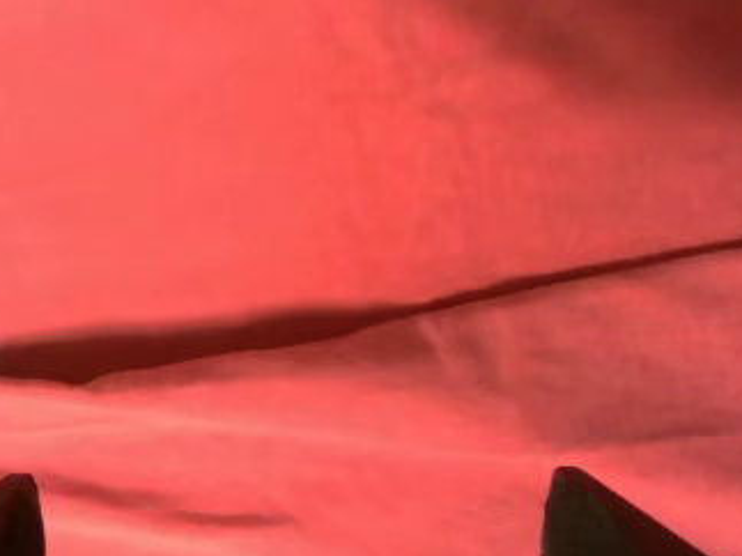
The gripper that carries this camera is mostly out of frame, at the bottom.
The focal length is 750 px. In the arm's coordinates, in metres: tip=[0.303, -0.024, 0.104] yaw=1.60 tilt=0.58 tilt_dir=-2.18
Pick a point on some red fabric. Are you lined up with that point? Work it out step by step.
Red fabric: pixel (361, 148)
Where the gripper would land: (492, 353)
Offset right in the image ≈ -0.037 m
Offset up in the image ≈ 0.054 m
Image right, in the arm's axes = (cos(yaw), sin(yaw)) = (cos(1.60), sin(1.60)) = (-0.029, 1.000)
Image up, in the arm's axes = (-sin(yaw), cos(yaw)) = (-1.000, -0.029)
Move = offset right · image right + offset up · image up = -0.037 · (-0.029, 1.000) + 0.054 · (-1.000, -0.029) = (-0.053, -0.039) m
Target = tip + move = (0.303, -0.024) + (-0.053, -0.039) = (0.250, -0.063) m
Distance to move = √((-0.053)² + (-0.039)²) = 0.066 m
Lined up (within 0.02 m)? 0.066 ≥ 0.02, so no
